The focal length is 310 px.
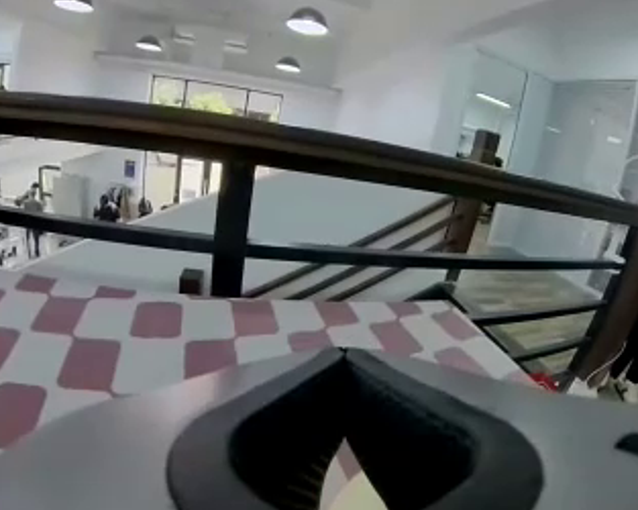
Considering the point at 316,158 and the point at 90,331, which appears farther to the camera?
the point at 316,158

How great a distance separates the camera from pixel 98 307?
16.58 inches

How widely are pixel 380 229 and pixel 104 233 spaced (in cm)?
179.8

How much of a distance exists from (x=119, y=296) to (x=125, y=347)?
11.6 centimetres

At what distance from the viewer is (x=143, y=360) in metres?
0.358

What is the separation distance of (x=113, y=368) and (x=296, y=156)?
0.400 metres

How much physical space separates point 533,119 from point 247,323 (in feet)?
13.900

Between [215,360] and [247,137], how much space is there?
1.080ft

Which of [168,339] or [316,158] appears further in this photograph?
[316,158]

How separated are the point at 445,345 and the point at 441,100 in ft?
10.078

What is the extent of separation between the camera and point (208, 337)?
414 mm

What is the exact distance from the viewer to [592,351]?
93.9 centimetres

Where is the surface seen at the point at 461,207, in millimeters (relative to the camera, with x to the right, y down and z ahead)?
(1071, -341, 2139)

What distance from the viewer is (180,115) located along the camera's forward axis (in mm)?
436

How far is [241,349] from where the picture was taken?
405 mm

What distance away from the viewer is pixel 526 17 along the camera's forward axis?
1.536 metres

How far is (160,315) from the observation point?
0.433 meters

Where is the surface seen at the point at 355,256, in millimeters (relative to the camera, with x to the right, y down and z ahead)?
(74, 3, 622)

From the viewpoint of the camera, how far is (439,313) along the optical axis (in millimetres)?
542

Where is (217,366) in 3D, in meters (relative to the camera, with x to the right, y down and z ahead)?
(-0.126, 0.139, 0.374)
